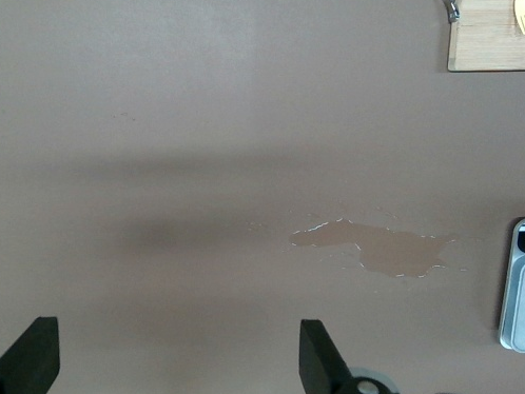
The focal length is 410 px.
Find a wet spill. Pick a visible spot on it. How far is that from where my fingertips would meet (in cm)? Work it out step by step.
Where the fingertips would meet: pixel (181, 328), depth ≈ 16.4 cm
Wet spill: pixel (389, 253), depth ≈ 57.7 cm
Forward = object depth − fingertip depth = 57.7 − 16.4 = 41.3 cm
Right of the fingertips ≈ 26.9 cm
Down from the fingertips ≈ 5.0 cm
Straight-line distance = √(forward² + right² + down²) = √(41.3² + 26.9² + 5.0²) = 49.5 cm
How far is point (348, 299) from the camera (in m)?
0.590
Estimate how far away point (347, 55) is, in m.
0.513
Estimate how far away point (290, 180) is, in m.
0.547
